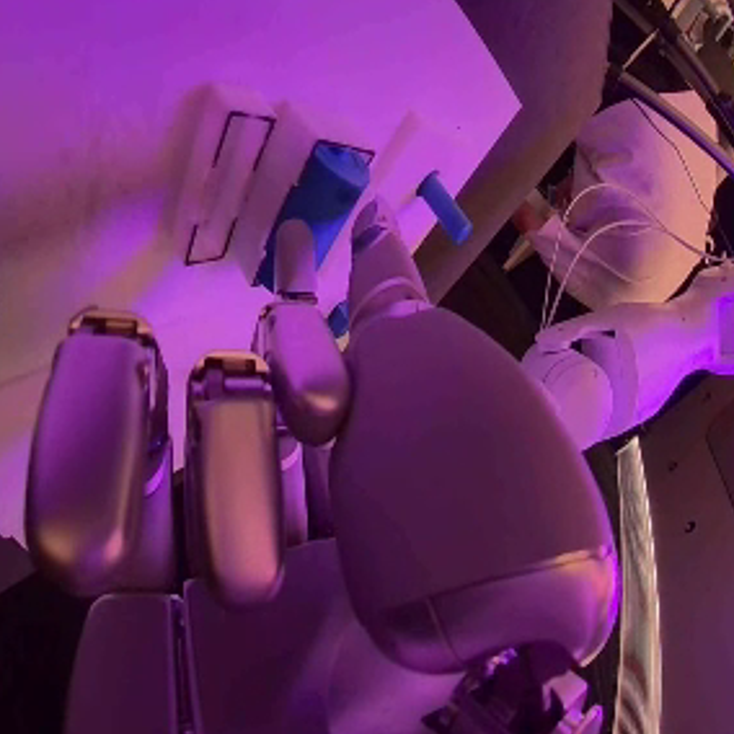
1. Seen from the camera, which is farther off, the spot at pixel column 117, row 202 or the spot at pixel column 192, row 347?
spot at pixel column 192, row 347
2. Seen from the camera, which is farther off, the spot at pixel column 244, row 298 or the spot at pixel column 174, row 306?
spot at pixel column 244, row 298
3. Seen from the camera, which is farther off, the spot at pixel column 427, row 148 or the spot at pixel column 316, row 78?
spot at pixel column 427, row 148
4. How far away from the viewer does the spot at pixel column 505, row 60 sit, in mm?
190
